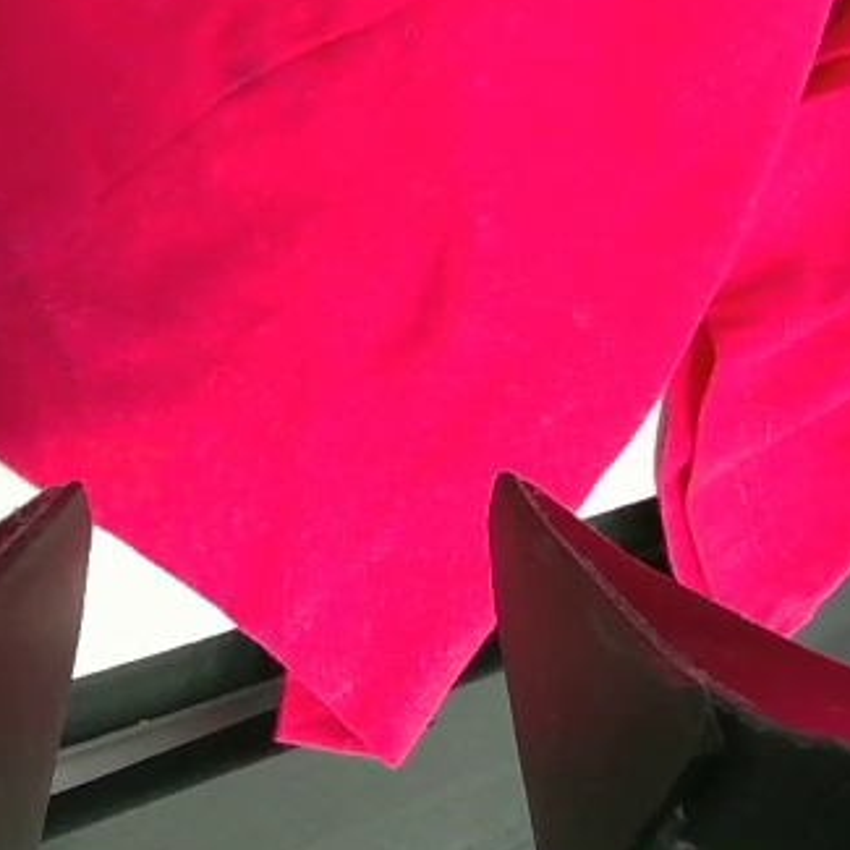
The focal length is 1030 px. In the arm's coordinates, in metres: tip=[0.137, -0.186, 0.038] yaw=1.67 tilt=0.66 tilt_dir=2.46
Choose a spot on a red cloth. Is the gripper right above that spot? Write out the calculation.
Red cloth: pixel (294, 137)
Spot straight below the gripper: (199, 430)
Offset right in the picture ≈ 0.016 m
Offset up in the picture ≈ 0.049 m
Picture right, in the arm's axes = (cos(yaw), sin(yaw)) = (cos(1.67), sin(1.67)) = (-0.099, 0.995)
Picture up, in the arm's axes = (-sin(yaw), cos(yaw)) = (-0.995, -0.099)
Move = offset right × picture right + offset up × picture up = 0.016 × (-0.099, 0.995) + 0.049 × (-0.995, -0.099) = (-0.050, 0.011) m
Goal = tip + move = (0.137, -0.186) + (-0.050, 0.011) = (0.087, -0.175) m
Distance to move = √((-0.050)² + 0.011²) = 0.051 m
Lined up (within 0.02 m)? 0.051 ≥ 0.02, so no
